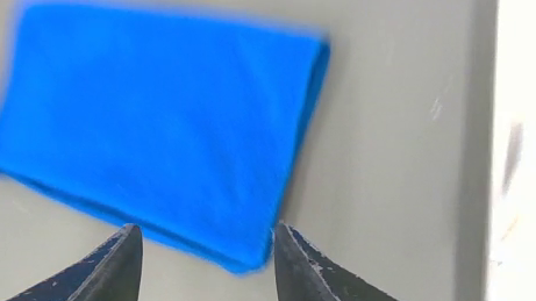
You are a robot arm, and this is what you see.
Would a 3 inches slot accommodate the royal blue towel widthwise? Answer in JSON. Answer: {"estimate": false}
Give me the depth of the royal blue towel. Give it in inches. Answer in JSON. Answer: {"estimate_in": 15.1}
